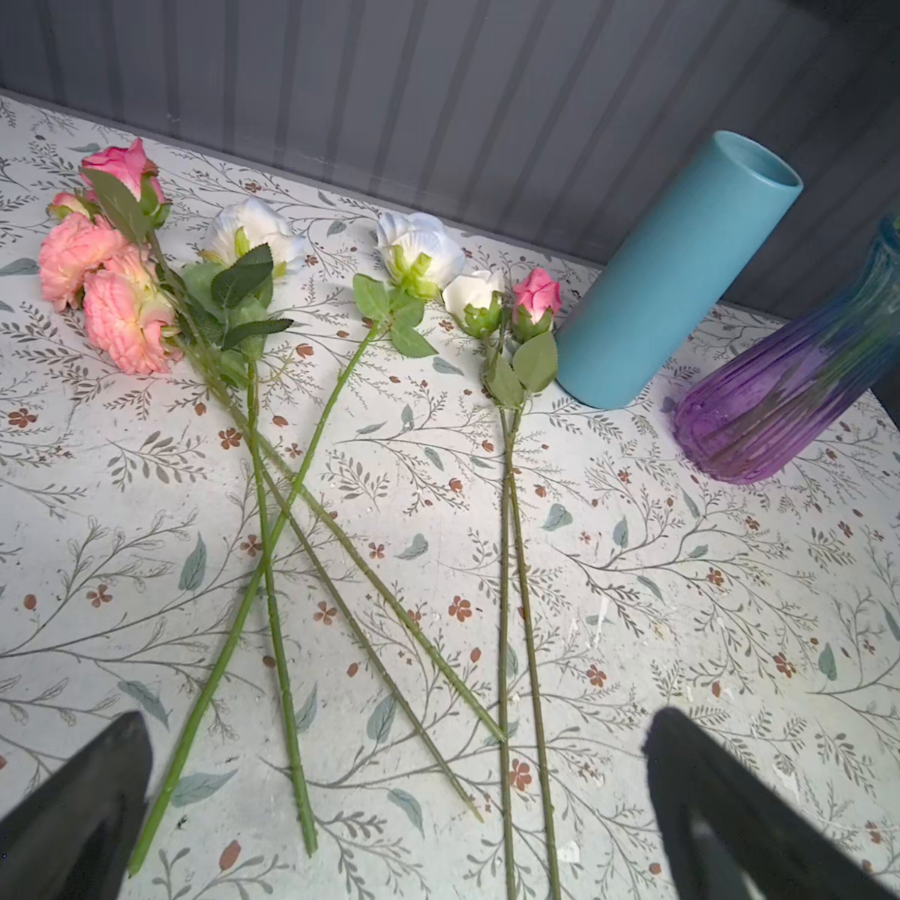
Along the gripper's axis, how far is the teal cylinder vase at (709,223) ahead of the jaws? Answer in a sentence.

The gripper's remaining advance to be level with the teal cylinder vase at (709,223) is 33.0 cm.

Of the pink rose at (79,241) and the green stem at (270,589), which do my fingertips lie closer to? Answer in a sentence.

Looking at the pink rose at (79,241) and the green stem at (270,589), the one closer to the robot's fingers is the green stem.

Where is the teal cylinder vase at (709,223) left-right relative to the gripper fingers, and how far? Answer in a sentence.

To be in line with the teal cylinder vase at (709,223), the fingertips should slide 22.9 cm to the right.

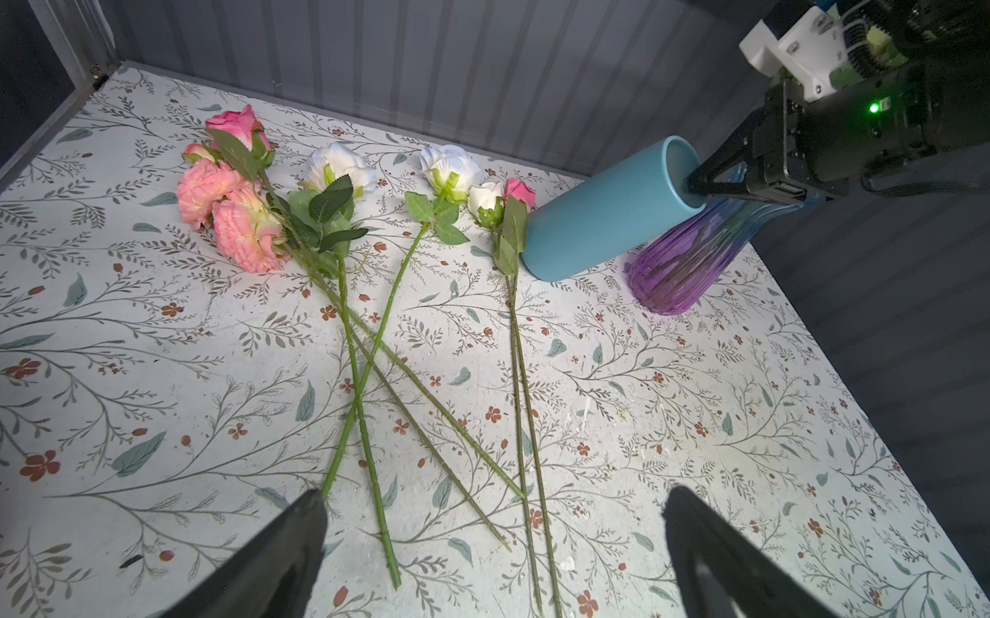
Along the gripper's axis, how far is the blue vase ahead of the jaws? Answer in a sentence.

The gripper's remaining advance to be level with the blue vase is 29.4 cm.

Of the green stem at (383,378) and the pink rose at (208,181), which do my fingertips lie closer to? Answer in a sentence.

Looking at the green stem at (383,378) and the pink rose at (208,181), the one closer to the robot's fingers is the green stem.

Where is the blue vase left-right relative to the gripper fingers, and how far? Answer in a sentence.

To be in line with the blue vase, the fingertips should slide 14.0 cm to the right.

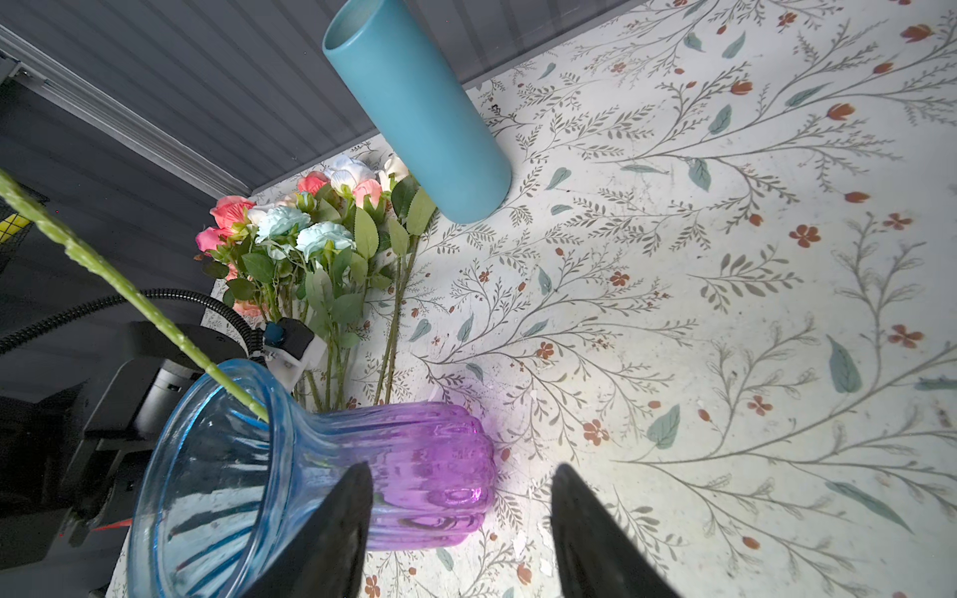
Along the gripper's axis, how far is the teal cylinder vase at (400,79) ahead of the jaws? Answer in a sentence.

The gripper's remaining advance to be level with the teal cylinder vase is 24.8 cm.

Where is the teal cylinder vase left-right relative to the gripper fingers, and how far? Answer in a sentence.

To be in line with the teal cylinder vase, the fingertips should slide 4.4 cm to the left.

